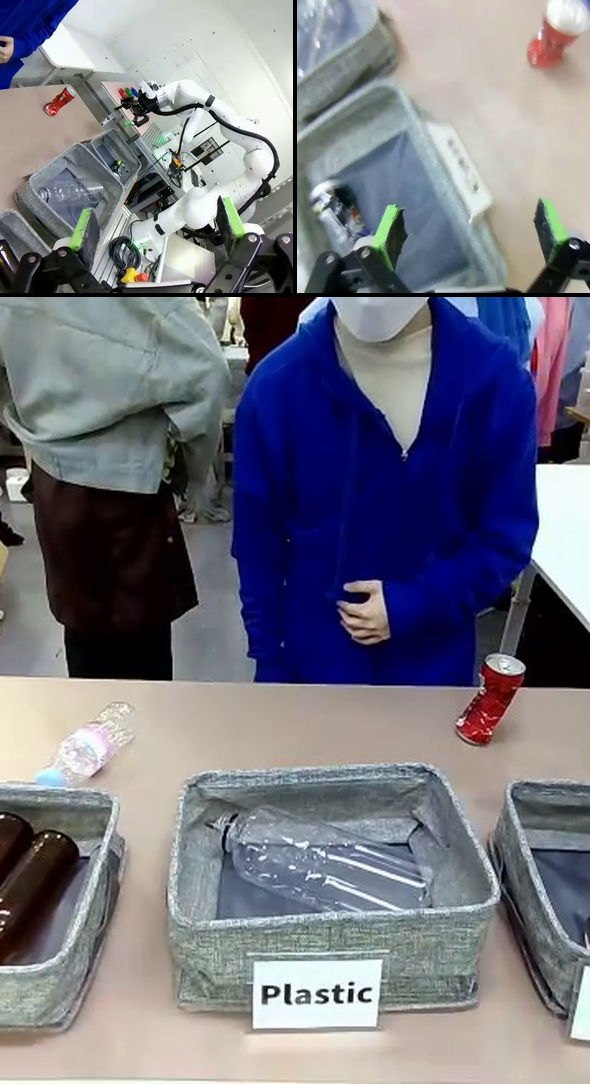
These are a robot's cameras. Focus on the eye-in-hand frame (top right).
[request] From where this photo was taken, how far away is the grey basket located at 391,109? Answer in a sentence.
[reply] Relative to the camera, the grey basket located at 391,109 sits at a depth of 331 mm.
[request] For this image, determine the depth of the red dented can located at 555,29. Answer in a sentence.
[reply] Seen from the camera, the red dented can located at 555,29 lies at a depth of 206 mm.
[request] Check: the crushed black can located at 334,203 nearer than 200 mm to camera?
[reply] no
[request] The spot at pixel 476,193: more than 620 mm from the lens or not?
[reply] no
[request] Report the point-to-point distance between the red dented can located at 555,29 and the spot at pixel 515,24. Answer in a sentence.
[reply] distance from the red dented can located at 555,29 to the spot at pixel 515,24 is roughly 149 mm
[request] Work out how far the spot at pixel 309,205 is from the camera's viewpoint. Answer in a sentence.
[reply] The spot at pixel 309,205 appears at a camera distance of 326 mm.
